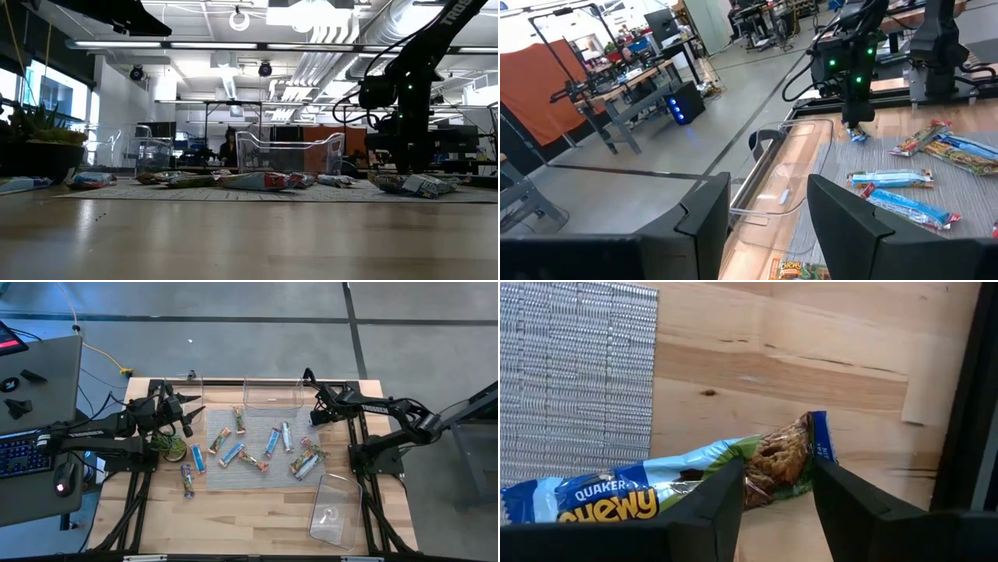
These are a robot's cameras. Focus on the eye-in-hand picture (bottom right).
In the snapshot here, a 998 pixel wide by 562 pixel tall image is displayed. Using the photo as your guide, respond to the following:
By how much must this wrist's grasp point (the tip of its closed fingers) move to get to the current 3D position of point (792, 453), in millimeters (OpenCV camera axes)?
(7, -5, 2)

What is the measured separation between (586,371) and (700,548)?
110mm

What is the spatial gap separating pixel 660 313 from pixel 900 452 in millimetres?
145

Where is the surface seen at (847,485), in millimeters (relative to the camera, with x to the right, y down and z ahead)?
(28, 18, 75)

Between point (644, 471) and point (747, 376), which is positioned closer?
point (644, 471)

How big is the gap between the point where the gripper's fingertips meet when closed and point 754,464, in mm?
10

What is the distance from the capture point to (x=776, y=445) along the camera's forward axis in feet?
0.365

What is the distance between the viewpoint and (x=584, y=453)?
0.405 ft

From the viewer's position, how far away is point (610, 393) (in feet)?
0.399

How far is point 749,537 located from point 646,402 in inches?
3.48

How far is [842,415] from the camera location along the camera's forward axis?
13.5 centimetres

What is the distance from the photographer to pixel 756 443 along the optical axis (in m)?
0.112

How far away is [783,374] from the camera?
0.423 ft

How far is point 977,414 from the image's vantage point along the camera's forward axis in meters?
0.137

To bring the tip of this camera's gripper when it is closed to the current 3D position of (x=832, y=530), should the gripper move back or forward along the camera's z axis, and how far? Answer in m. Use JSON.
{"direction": "back", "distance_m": 0.027}

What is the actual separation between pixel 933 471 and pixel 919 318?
3.34 inches

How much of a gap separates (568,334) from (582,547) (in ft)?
0.385

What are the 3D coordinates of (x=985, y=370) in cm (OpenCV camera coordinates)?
(12.4, -2.8, 13.4)

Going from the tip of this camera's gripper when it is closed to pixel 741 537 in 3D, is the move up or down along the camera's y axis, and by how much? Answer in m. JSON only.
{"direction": "down", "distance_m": 0.043}

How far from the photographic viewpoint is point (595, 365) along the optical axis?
11.9 cm

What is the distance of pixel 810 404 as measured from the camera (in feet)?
0.434

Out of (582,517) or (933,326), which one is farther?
(933,326)

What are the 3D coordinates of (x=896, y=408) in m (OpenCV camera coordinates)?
(0.079, -0.008, 0.137)
